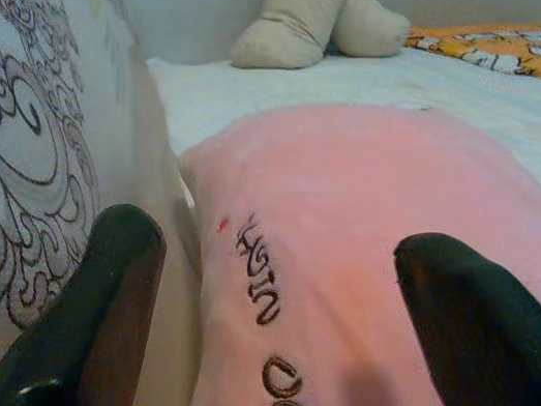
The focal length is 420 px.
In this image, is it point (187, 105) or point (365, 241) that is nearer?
point (365, 241)

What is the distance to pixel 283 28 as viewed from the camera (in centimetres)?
101.1

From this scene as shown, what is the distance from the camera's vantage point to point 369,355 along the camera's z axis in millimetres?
137

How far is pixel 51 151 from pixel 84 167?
0.059 metres

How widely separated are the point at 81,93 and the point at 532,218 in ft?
0.920

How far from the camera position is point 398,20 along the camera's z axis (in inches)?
42.80

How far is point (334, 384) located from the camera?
0.133m

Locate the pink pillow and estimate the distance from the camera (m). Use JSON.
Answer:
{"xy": [360, 261], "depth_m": 0.166}

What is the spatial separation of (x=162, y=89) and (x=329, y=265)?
0.809 metres

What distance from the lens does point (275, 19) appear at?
1.033 metres

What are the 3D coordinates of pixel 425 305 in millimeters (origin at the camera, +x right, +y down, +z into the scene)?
(33, 22, 92)

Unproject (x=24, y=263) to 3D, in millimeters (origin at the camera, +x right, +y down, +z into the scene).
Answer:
(-74, 18, 122)

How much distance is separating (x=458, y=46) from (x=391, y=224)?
112.6cm

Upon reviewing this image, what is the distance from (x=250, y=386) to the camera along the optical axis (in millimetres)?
142

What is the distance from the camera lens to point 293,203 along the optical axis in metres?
0.201

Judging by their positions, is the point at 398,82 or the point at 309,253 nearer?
the point at 309,253

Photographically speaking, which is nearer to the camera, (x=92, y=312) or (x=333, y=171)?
(x=92, y=312)

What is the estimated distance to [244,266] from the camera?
178mm
